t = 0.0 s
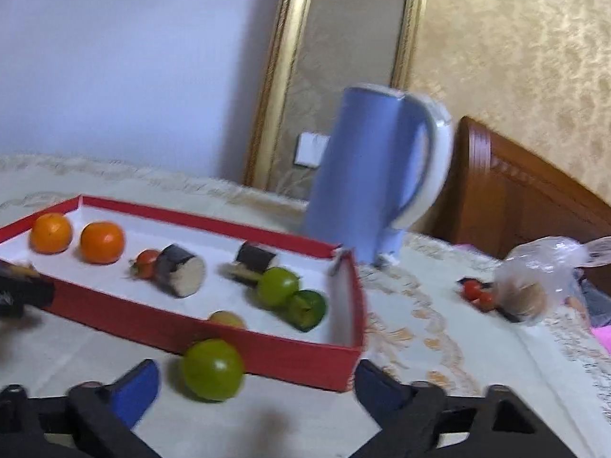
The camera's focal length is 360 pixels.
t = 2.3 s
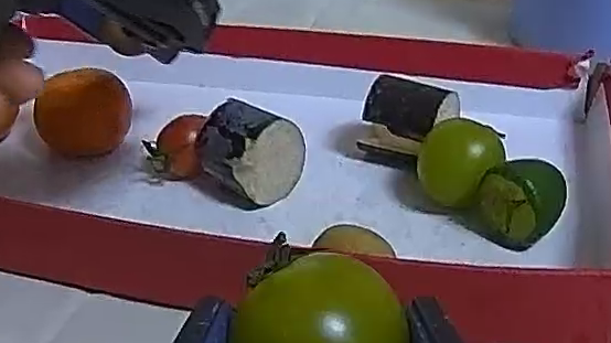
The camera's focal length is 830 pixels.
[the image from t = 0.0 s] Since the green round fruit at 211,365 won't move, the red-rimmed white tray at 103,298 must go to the right in the image to meet it.
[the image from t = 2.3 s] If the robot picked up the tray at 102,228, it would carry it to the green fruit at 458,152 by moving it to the right in the frame.
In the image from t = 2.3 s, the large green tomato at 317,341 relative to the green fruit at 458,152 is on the left.
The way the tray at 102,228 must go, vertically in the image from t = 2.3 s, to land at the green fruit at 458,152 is up.
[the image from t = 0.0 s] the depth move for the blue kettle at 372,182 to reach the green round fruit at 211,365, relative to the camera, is closer
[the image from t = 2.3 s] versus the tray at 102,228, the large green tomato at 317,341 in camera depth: closer
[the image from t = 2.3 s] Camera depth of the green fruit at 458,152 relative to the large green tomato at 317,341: farther.
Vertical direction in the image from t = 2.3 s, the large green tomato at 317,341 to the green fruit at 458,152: up.
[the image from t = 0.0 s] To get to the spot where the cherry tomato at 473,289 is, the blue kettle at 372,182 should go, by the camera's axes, 140 mm to the right, 136 mm down and 12 mm back.
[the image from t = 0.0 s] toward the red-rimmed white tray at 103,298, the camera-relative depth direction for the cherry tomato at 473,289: closer
